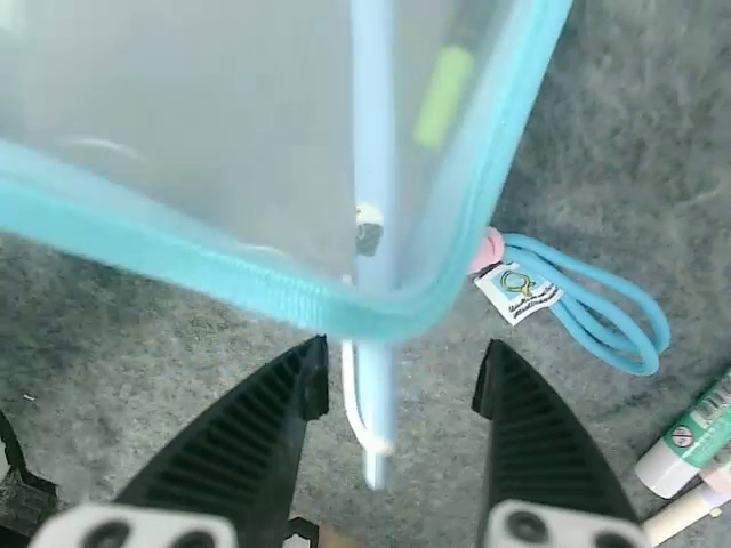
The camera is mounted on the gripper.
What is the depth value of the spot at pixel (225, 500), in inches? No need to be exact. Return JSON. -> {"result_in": 3}
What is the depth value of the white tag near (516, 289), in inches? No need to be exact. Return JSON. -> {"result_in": 9}
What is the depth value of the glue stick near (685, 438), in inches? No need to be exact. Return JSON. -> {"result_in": 9}
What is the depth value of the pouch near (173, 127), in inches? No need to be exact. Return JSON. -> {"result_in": 8}
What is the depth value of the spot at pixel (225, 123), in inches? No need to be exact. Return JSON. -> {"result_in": 8}
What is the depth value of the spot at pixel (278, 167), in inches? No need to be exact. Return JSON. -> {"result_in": 8}
